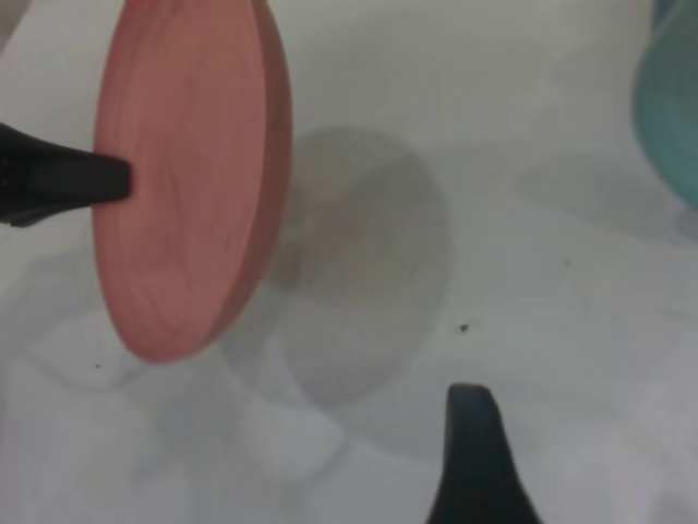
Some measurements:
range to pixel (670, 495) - 29.6 cm.
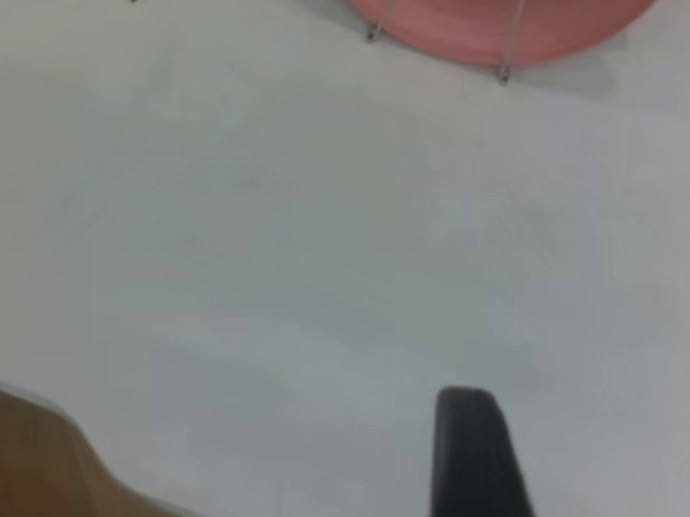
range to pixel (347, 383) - 44.0 cm.
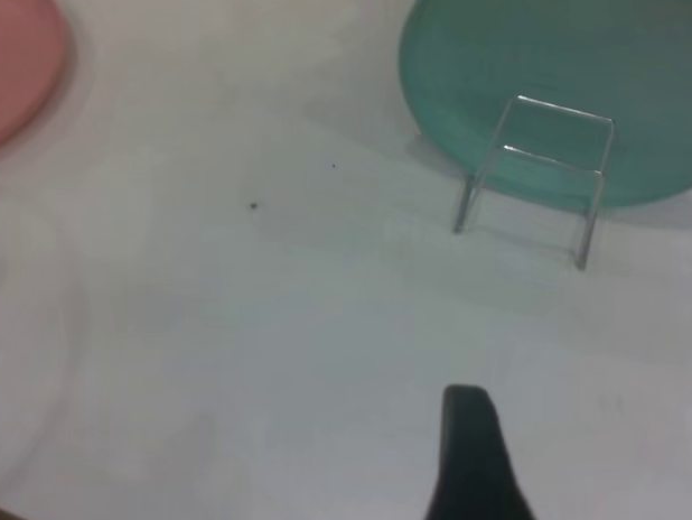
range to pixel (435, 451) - 41.4 cm.
